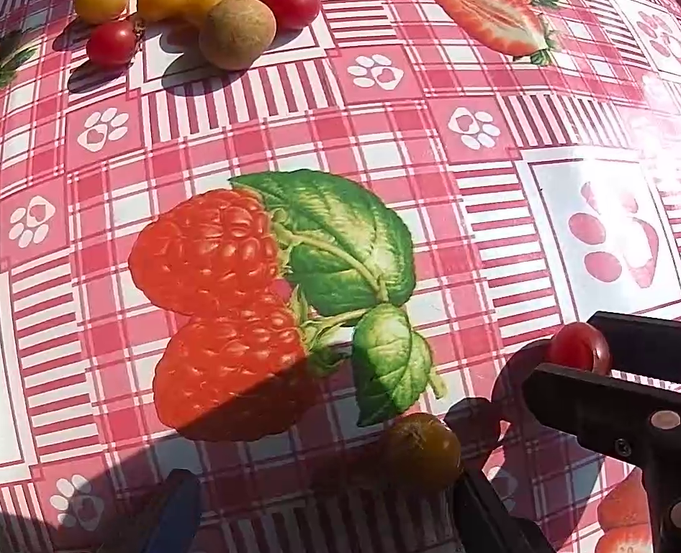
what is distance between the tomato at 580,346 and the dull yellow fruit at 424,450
57 millimeters
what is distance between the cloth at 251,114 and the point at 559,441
151 millimeters
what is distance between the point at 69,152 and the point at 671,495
195 millimeters
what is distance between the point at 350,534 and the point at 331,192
105 millimeters
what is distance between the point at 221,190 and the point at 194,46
68 millimeters
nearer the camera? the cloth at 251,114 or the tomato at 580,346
The tomato
